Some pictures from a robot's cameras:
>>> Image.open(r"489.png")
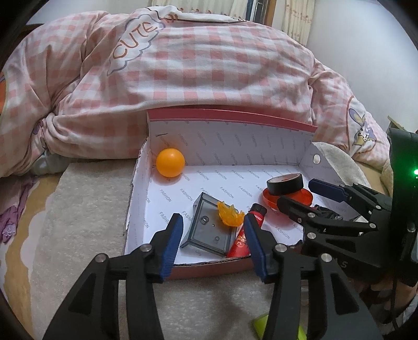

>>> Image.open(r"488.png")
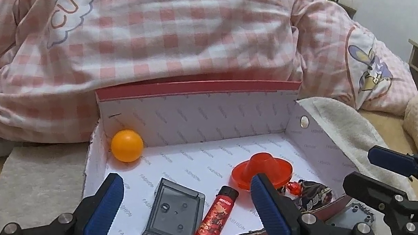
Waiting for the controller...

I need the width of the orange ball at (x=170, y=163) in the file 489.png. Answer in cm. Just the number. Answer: 3.9
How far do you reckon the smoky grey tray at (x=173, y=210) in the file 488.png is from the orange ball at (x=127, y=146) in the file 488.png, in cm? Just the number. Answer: 9.2
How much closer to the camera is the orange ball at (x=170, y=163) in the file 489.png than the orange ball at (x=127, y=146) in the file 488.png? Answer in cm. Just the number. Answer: 3.5
